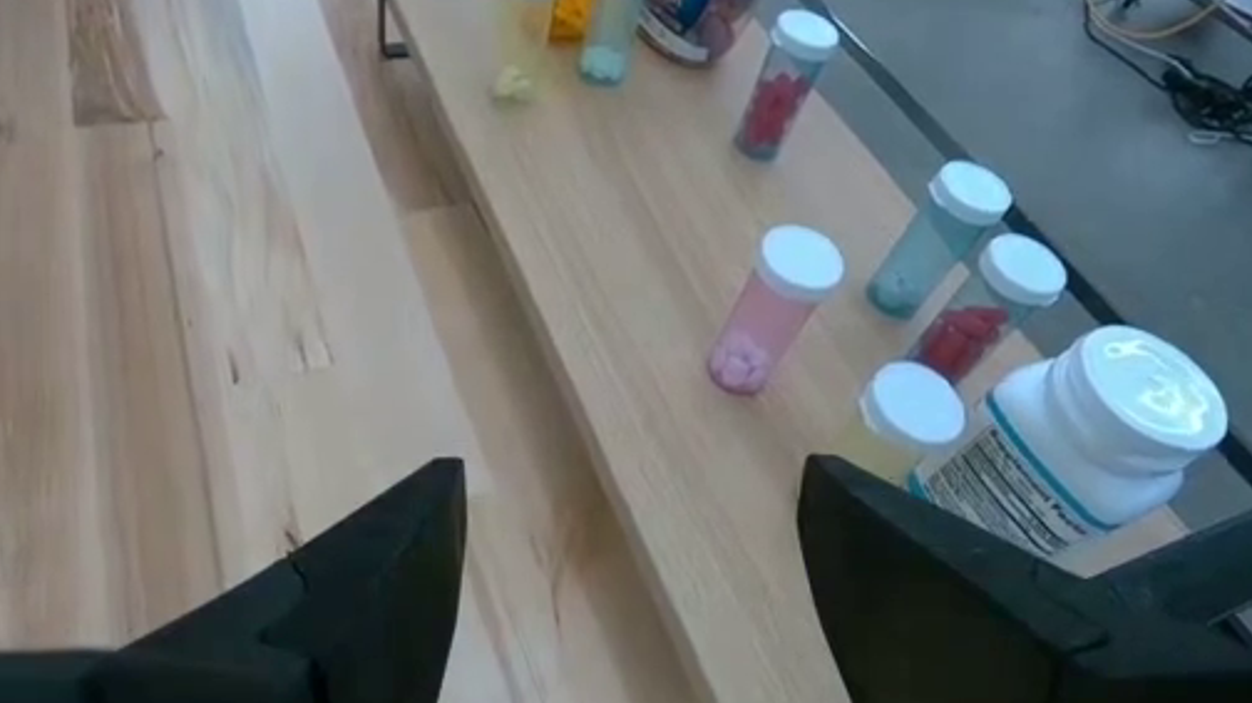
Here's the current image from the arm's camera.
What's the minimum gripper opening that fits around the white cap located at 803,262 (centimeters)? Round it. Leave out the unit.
3

